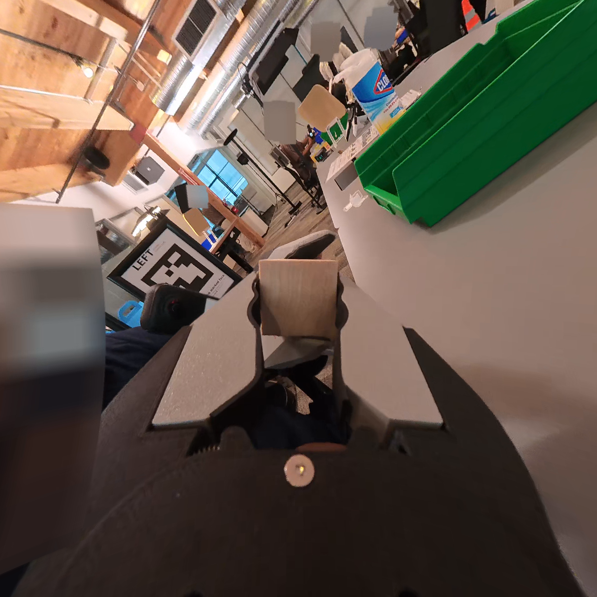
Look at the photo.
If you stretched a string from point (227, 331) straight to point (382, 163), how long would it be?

About 0.502m.

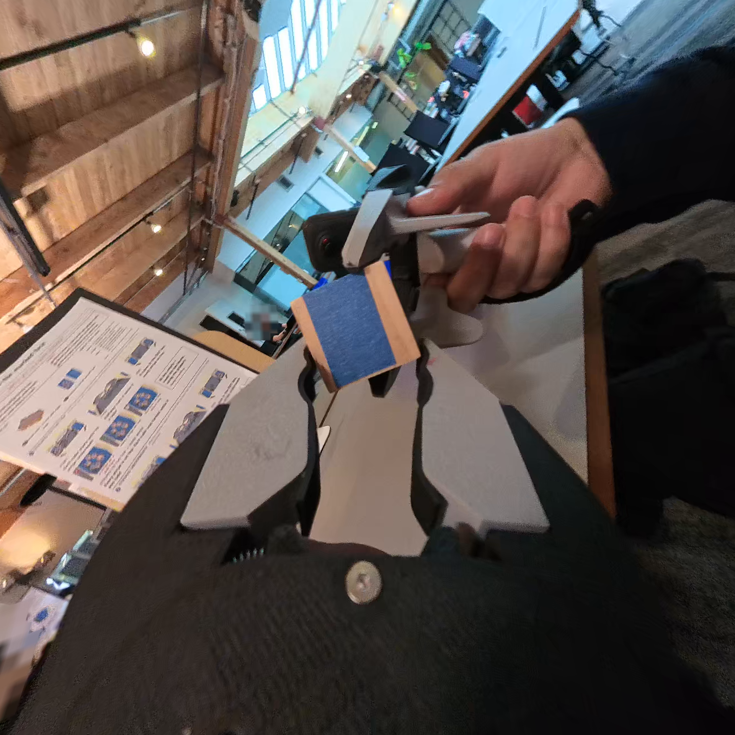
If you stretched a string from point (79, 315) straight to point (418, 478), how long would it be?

About 0.775m.

